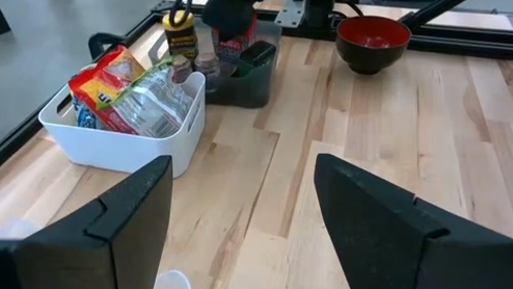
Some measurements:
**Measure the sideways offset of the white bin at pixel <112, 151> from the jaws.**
Left: 14 centimeters.

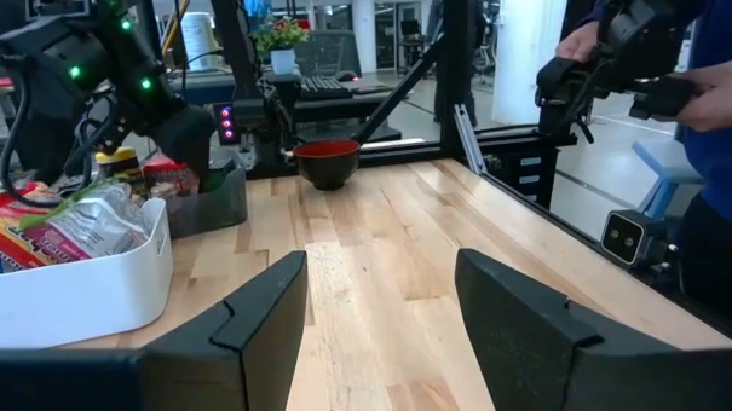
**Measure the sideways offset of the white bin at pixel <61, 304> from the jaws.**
Left: 25 centimeters.

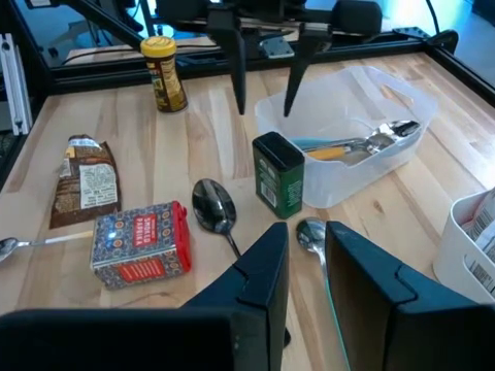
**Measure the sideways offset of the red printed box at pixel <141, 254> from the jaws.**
Left: 14 centimeters.

